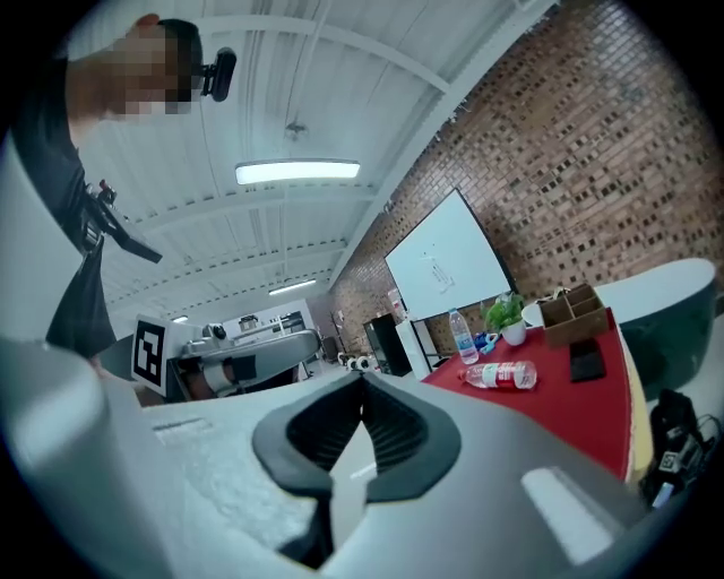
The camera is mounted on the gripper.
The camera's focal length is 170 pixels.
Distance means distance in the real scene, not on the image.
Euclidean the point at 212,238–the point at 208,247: 24 cm
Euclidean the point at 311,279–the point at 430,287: 355 cm
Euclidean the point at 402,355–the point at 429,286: 161 cm
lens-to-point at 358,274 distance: 366 cm
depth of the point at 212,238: 205 cm
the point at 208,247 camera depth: 216 cm
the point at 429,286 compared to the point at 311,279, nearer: the point at 429,286
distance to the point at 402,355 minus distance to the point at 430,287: 109 cm
